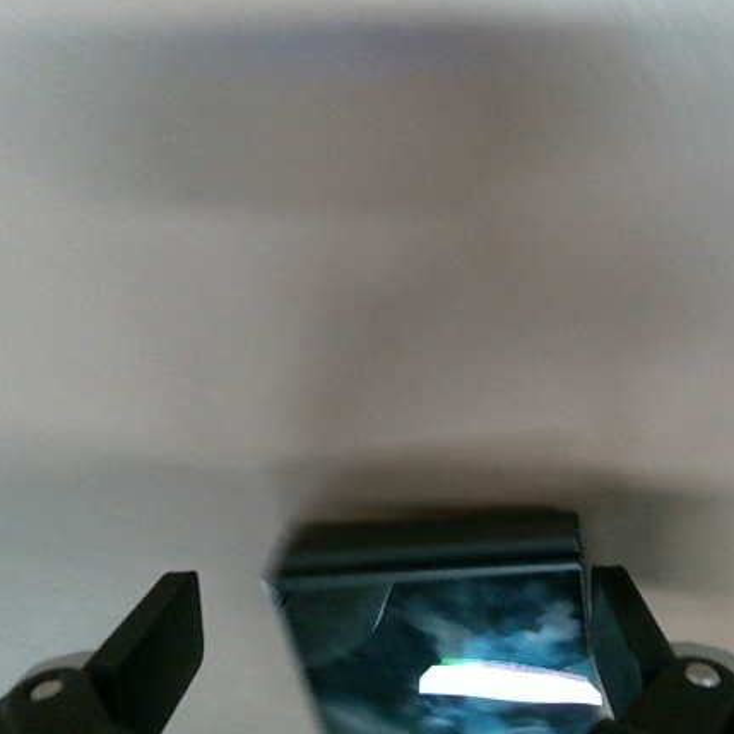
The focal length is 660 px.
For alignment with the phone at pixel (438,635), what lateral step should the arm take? Right by 0.4 in.
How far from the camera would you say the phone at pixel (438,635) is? 6.2 in.
